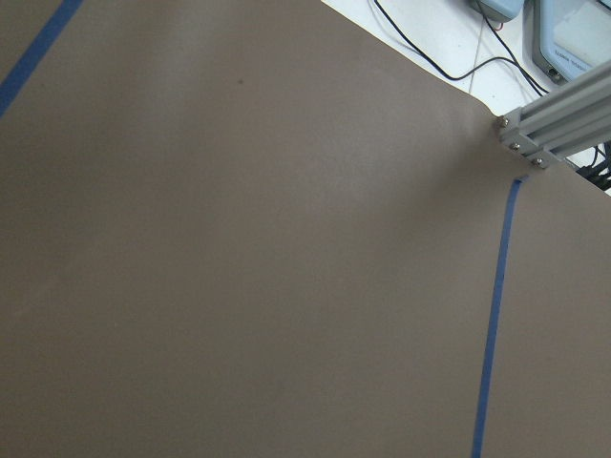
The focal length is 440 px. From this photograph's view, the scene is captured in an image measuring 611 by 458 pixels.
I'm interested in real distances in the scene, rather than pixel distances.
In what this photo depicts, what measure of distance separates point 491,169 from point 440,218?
0.089 m

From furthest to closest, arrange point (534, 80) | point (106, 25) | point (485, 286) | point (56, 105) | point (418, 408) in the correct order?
point (534, 80) → point (485, 286) → point (418, 408) → point (106, 25) → point (56, 105)

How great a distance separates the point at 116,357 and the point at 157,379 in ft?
0.085

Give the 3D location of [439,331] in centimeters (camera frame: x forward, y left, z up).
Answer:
(35.5, -10.7, -8.0)

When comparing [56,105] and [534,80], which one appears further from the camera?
[534,80]

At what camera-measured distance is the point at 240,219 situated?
0.304m

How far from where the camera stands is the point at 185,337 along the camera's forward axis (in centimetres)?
27.0

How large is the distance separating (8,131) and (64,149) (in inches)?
1.20

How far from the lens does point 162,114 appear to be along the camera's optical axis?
0.299 m

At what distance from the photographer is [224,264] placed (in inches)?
11.48

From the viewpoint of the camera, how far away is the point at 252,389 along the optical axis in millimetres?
280

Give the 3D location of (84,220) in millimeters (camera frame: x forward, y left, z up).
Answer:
(262, 131, 6)

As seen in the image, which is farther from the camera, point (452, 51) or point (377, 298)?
point (452, 51)

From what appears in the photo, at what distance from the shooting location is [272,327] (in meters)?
0.296

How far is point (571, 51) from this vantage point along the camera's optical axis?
691mm

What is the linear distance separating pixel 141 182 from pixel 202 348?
11.1cm

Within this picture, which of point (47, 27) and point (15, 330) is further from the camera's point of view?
point (47, 27)

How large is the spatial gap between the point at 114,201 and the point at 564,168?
44.8 centimetres

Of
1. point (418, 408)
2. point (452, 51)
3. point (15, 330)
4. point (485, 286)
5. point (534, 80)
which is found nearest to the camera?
point (15, 330)

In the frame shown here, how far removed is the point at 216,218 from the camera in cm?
29.8

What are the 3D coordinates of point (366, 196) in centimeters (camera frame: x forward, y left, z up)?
(35.6, -4.8, 2.9)

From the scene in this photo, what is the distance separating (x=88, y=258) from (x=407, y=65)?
31.8cm

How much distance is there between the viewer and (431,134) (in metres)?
0.404
